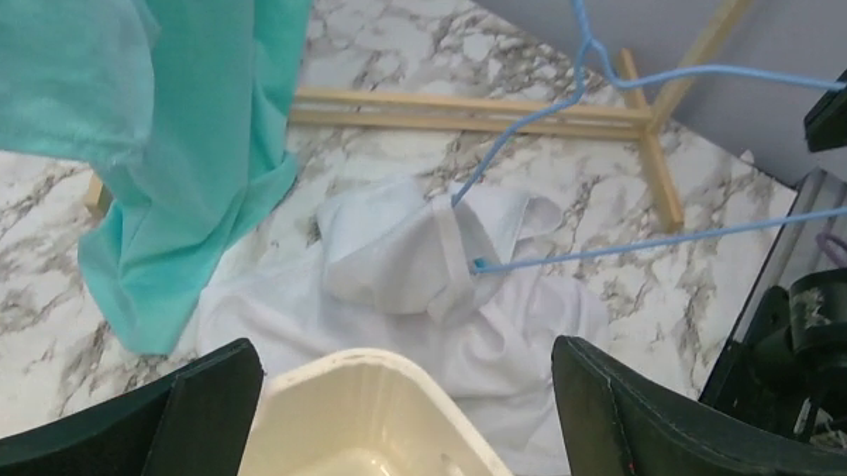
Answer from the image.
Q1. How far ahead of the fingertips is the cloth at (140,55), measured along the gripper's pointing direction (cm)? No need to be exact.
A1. 19 centimeters

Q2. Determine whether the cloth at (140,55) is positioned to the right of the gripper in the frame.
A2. no

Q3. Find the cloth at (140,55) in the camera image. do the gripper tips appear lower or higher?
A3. lower

